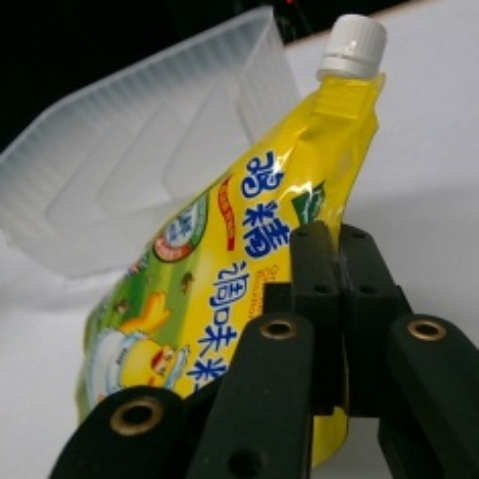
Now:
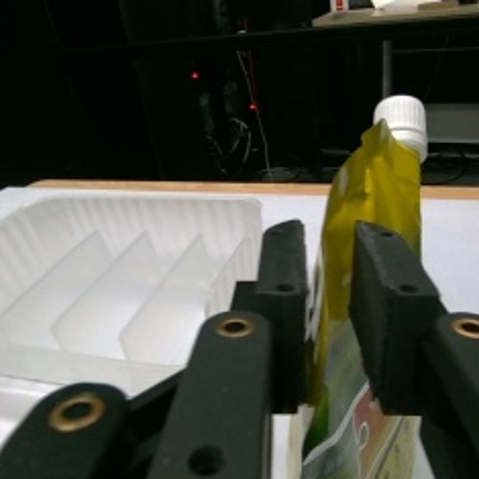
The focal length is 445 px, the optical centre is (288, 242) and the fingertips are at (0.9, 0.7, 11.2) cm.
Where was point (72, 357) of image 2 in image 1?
[121, 220]
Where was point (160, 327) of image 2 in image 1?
[197, 159]
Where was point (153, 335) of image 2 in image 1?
[193, 167]
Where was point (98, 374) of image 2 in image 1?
[150, 227]
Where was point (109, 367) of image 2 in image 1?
[157, 214]
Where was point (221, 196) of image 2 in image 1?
[222, 29]
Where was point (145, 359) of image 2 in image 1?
[189, 192]
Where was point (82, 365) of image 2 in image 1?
[132, 224]
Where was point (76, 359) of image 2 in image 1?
[125, 221]
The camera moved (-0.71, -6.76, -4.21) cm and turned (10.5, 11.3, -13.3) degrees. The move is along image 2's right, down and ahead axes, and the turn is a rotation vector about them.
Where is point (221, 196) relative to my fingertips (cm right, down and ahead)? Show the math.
In image 1: (222, 29)
Lens distortion: small
Without the rotation = (222, 29) rotated by (-10.5, -11.3, 13.3) degrees = (178, 97)
Parallax in y = 97 - 196 = -99 px
Pixels from centre = 97 - 242 = -145 px
Depth = (focal length · move down - pixels from centre · move ahead) / parallax = (445 · (-6.76) - (-145) · (-4.21)) / (-99) = (-3008.2 - 610.45) / (-99) = -3618.65 / (-99) = 36.6 cm
Right of the camera = (x - centre x) · depth / focal length = (221 - 288) · 36.6 / 445 = -5.5 cm
Down from the camera = (y - centre y) · depth / focal length = (196 - 242) · 36.6 / 445 = -3.8 cm
From the fingertips = (right, down, depth) - fingertips = (-5.5, -3.8, 36.6) - (0.9, 0.7, 11.2) = (-6.4, -4.5, 25.4) cm
Would closing now pinch that exact spot? no
